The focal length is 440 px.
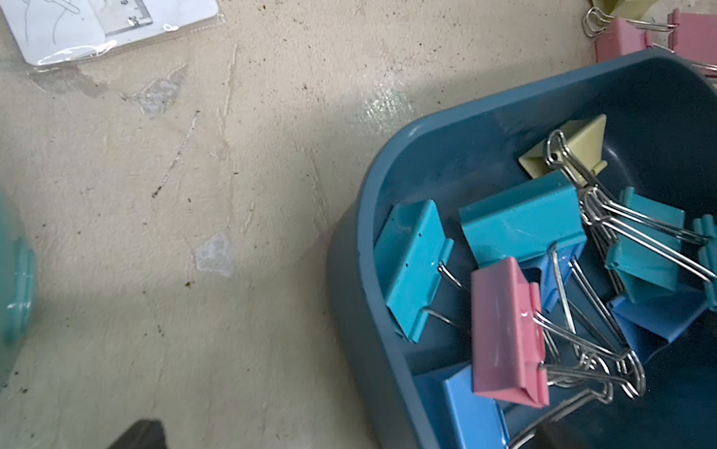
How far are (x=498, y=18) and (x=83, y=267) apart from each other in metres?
0.251

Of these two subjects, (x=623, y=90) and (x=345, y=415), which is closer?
(x=345, y=415)

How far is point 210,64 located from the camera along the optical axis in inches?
7.51

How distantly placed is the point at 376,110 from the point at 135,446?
0.551 ft

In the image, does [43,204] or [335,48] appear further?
[335,48]

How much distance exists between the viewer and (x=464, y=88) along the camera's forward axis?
243 millimetres

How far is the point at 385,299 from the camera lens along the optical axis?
185mm

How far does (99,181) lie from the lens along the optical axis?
16.5 cm

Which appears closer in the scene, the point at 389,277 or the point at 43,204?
the point at 43,204

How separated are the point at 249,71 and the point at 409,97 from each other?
8.1 cm

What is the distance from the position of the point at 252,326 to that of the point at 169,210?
2.06 inches

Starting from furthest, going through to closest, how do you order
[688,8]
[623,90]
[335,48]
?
[688,8]
[623,90]
[335,48]

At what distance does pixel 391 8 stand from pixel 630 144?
0.549 feet

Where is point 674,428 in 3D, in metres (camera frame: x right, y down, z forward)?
(0.145, 0.087, 0.209)

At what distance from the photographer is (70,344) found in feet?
0.495

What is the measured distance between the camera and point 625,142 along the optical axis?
272 mm

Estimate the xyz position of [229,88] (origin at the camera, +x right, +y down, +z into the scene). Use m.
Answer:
(-0.056, -0.056, 0.192)

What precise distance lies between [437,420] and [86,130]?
175mm

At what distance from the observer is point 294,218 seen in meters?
0.190

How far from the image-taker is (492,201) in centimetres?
21.2

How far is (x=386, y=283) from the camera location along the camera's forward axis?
0.622 ft

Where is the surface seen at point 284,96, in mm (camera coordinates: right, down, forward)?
(-34, -55, 201)

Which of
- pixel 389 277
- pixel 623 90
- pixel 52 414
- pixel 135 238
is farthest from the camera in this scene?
pixel 623 90
